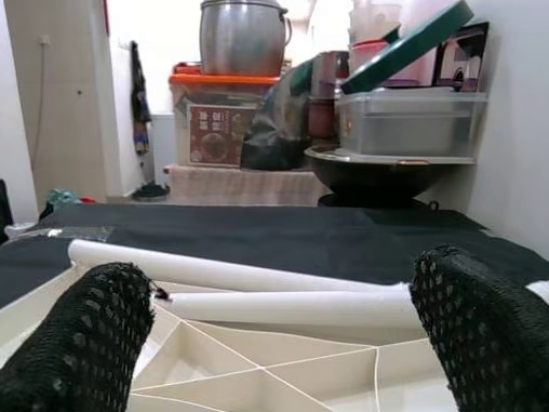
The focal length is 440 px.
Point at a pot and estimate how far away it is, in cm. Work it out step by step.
Position in the image: (243, 40)
Opposite edges: (200, 38), (290, 38)
Apparent span = 290 − 200 = 90 px
Physical span ≈ 28.5 cm
Distance = focal length × physical span ÷ apparent span = 440 × 28.5 ÷ 90 = 139.3 cm
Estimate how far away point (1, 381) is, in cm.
6.3
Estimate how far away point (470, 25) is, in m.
0.922
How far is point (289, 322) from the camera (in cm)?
38.1
